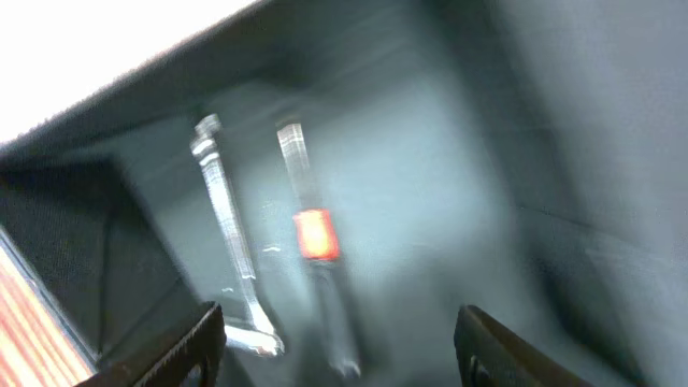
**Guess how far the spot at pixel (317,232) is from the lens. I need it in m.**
Around 0.197 m.

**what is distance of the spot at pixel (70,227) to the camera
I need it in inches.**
Around 5.7 in.

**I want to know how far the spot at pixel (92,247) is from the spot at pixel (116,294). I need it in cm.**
Around 2.3 cm.

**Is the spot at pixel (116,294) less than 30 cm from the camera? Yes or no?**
Yes.

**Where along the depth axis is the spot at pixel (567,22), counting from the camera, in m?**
Around 0.122 m.

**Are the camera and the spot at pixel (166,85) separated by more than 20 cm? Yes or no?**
No.

